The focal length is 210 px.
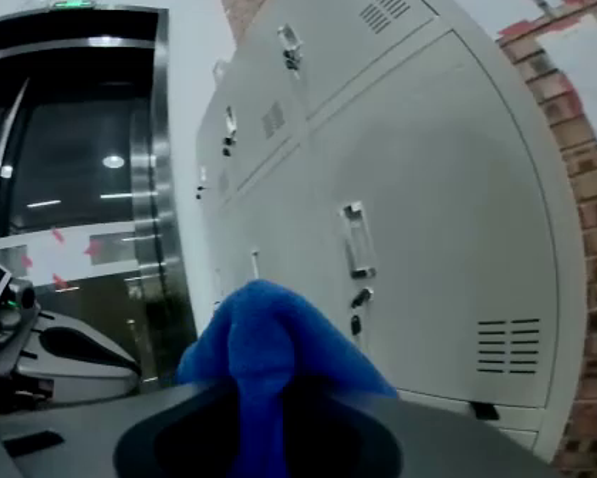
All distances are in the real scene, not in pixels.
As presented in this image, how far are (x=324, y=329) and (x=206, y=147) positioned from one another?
845 millimetres

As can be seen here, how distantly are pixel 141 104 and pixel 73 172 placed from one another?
0.565m

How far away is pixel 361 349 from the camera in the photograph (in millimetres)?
311

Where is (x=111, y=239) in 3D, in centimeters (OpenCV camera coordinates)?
(-81.2, -2.3, 73.4)

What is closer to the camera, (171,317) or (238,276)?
(238,276)

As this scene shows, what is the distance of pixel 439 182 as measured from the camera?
0.230 metres

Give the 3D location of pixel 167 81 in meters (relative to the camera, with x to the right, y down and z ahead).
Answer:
(-0.632, -0.843, 0.875)

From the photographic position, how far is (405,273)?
0.868 ft

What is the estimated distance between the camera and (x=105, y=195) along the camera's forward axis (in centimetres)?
75.7

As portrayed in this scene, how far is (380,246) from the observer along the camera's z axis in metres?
0.290

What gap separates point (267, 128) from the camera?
0.460 metres

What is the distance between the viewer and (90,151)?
0.742m

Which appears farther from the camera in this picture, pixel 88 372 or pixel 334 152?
pixel 334 152

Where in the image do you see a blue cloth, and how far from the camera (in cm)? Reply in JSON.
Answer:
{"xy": [267, 350], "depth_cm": 8.1}

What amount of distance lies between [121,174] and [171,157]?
306 millimetres

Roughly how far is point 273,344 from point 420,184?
253 millimetres

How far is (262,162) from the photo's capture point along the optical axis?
1.590ft

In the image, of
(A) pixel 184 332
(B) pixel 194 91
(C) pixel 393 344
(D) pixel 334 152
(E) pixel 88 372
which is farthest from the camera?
(B) pixel 194 91
